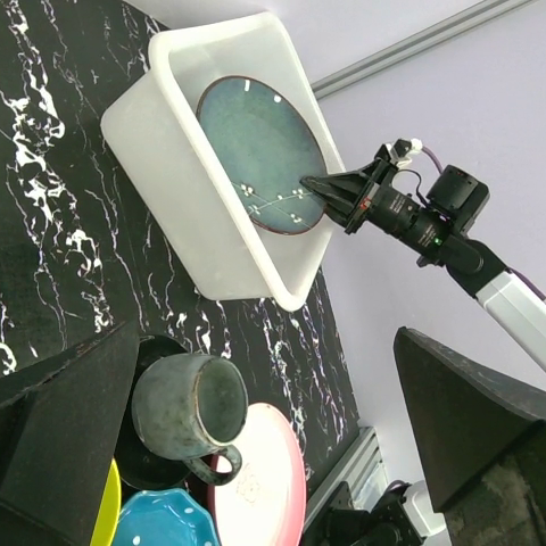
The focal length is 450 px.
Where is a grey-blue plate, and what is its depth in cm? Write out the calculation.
Position in the image: (265, 147)
Opposite edges: (228, 76), (309, 228)
Size in the image = sqrt((309 - 228)^2 + (228 - 76)^2) = 172 px
True size ≈ 20.9 cm
Distance = focal length * true size / size in the image = 450 * 20.9 / 172 = 54.7 cm
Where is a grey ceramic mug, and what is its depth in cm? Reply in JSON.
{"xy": [189, 398], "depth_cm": 36.9}
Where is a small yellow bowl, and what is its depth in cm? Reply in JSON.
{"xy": [108, 518], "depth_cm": 32.0}
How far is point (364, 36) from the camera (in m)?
0.802
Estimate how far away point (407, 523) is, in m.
0.598
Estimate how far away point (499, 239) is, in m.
0.818
